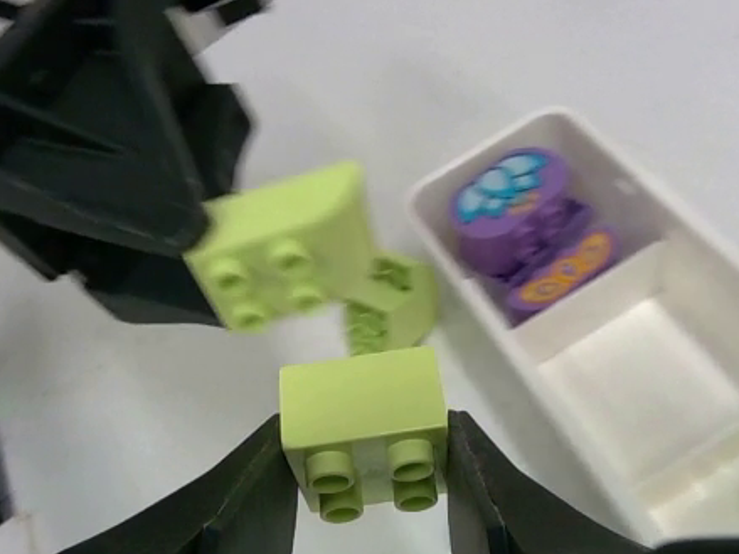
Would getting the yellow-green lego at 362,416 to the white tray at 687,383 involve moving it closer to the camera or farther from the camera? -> Farther.
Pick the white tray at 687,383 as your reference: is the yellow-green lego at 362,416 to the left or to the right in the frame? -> Left.
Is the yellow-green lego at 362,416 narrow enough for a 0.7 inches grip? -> No.
